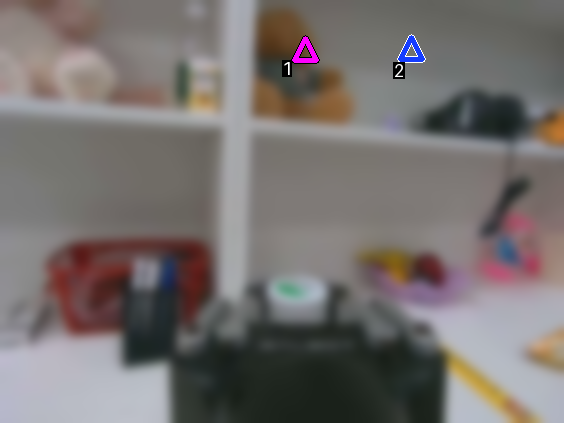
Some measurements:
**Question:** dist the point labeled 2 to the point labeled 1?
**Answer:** ~34.3 cm

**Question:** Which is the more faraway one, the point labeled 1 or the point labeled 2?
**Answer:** the point labeled 2

